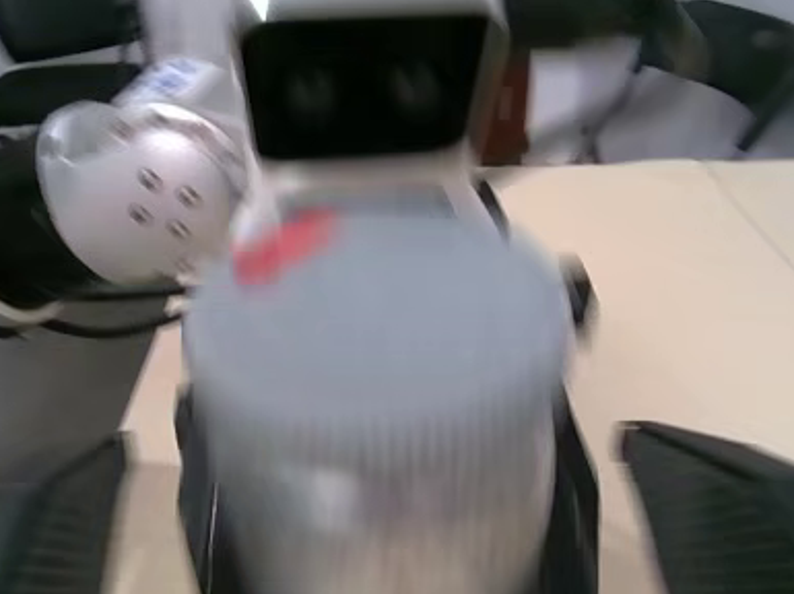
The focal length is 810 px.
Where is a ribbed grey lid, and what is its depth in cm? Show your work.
Pixel: (403, 343)
Opposite edges: (187, 354), (568, 310)
Span in pixels = √((568 − 187)² + (354 − 310)²) = 384 px
Real span ≈ 4.2 cm
Depth = focal length × real span / span in pixels = 810 × 4.2 / 384 = 8.9 cm
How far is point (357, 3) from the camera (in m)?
0.112
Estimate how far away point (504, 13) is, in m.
0.120
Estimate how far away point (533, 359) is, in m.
0.082
